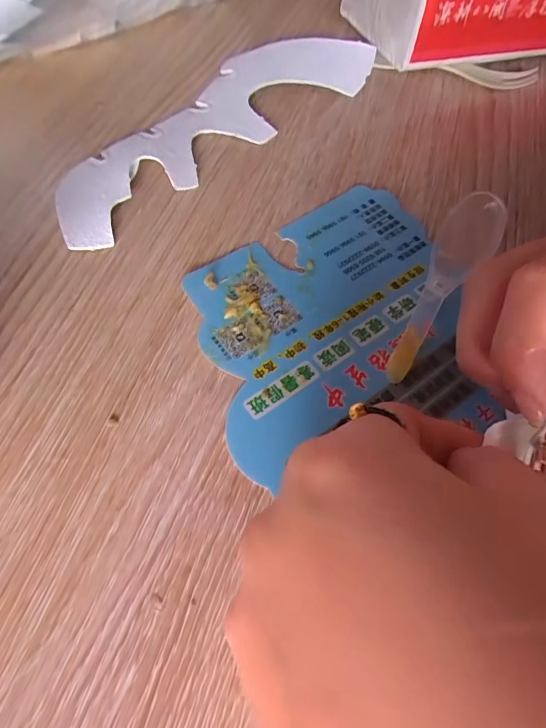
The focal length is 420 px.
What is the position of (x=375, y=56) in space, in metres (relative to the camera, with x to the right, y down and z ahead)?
(0.064, -0.194, 0.266)

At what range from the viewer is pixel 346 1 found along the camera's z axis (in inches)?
11.16

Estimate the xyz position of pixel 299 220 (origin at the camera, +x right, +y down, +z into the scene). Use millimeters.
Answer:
(13, -70, 205)

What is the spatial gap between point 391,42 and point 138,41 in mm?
166

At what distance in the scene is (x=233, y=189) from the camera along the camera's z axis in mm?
217

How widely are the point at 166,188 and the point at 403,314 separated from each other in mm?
133

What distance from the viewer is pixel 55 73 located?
0.865 ft

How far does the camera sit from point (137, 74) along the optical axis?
263 millimetres

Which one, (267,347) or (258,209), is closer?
(267,347)

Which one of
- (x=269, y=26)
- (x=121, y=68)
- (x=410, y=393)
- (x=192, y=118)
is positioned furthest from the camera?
(x=269, y=26)

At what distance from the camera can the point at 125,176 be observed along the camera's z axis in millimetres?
209

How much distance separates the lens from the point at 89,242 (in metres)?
0.19

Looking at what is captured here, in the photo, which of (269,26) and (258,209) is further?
(269,26)

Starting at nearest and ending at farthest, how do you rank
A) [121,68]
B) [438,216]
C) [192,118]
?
[438,216] → [192,118] → [121,68]

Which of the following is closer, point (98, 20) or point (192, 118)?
point (192, 118)

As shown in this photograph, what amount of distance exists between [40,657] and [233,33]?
370 millimetres

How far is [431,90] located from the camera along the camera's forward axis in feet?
0.87

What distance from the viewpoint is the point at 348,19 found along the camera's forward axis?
28.6 centimetres

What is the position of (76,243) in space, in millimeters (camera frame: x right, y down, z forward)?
(-88, -54, 191)

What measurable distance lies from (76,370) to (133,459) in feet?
0.15

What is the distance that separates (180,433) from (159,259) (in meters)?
0.09

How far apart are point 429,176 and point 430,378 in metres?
0.12

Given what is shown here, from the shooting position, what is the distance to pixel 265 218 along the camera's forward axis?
8.22 inches
